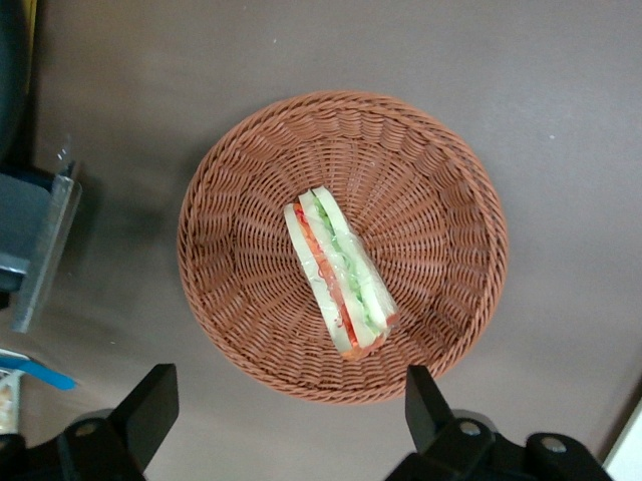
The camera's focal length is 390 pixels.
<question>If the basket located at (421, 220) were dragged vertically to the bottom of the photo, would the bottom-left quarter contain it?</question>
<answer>no</answer>
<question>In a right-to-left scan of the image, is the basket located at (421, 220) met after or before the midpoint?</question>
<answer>before</answer>
